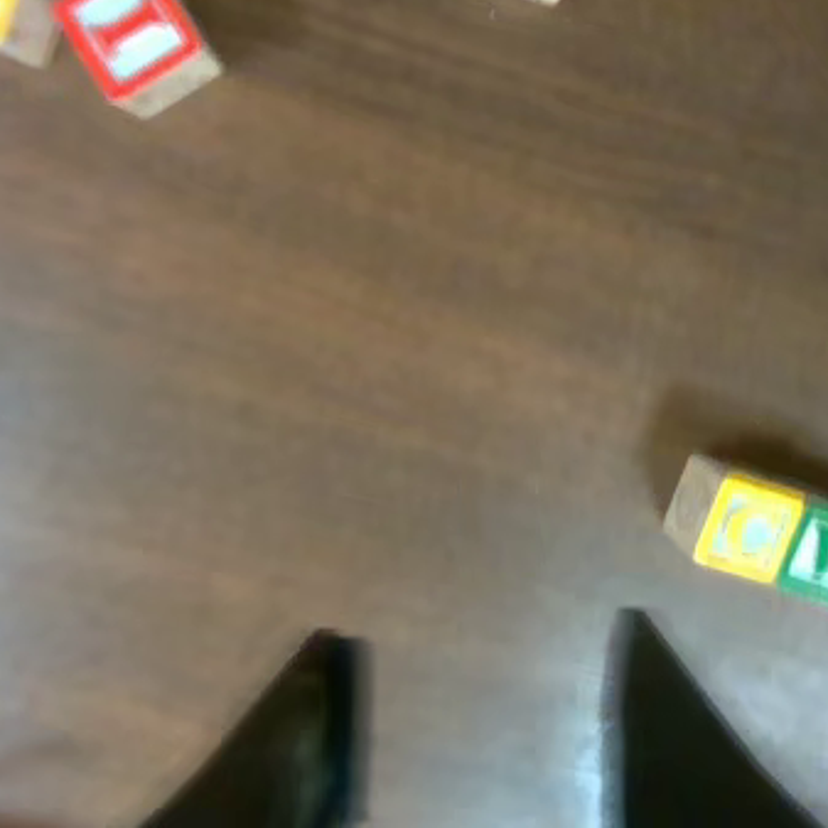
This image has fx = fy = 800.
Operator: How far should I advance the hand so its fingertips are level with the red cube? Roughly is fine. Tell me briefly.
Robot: Roughly 17 cm.
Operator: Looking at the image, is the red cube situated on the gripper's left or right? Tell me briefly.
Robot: Left!
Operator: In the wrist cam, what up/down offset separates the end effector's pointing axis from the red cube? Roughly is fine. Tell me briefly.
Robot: You need 6 cm up.
